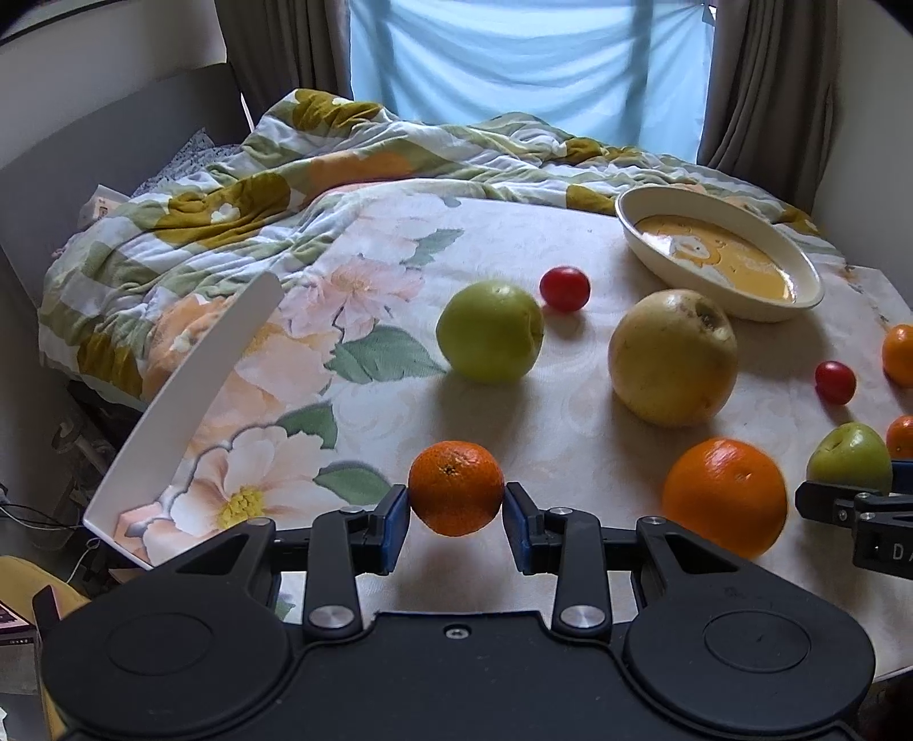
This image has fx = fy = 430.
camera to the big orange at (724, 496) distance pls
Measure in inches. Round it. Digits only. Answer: 5
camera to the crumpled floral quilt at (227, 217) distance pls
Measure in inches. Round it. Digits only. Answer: 30
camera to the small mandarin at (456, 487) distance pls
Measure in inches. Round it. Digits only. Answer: 5
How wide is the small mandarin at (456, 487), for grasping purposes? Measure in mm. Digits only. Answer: 30
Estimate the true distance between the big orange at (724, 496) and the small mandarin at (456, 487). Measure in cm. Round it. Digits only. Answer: 10
